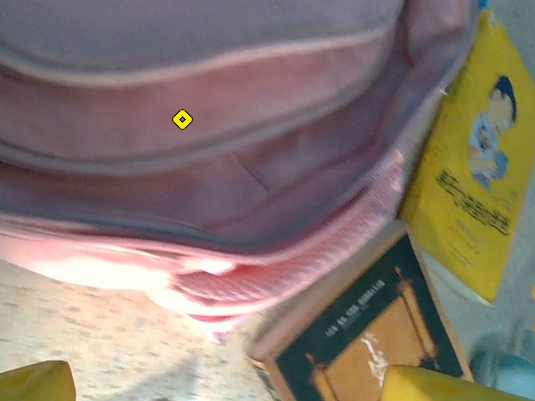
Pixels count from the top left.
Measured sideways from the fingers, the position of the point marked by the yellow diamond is two centimetres to the left.
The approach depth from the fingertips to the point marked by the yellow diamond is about nine centimetres.
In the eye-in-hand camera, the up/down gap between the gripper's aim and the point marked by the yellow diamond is four centimetres up.
